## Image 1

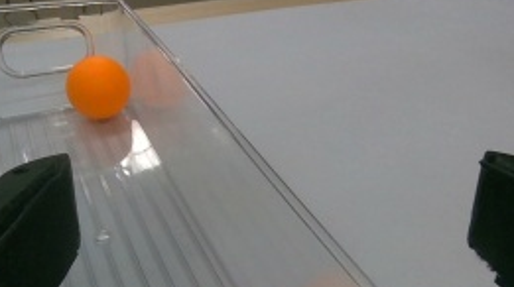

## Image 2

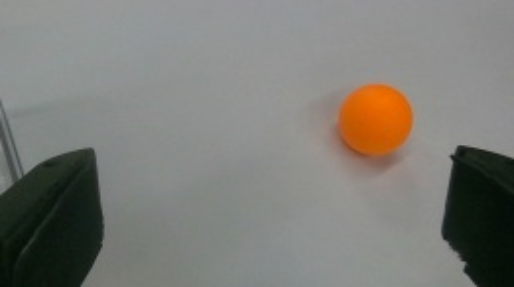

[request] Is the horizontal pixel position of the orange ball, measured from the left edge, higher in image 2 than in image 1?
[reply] yes
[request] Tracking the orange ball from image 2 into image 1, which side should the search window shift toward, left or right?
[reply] left
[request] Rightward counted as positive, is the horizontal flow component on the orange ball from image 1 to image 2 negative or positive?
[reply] positive
